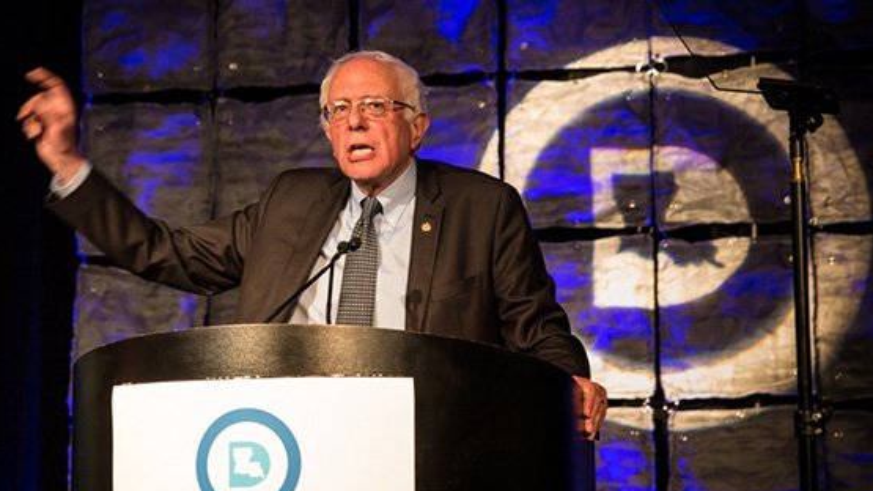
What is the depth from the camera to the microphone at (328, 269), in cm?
382.4
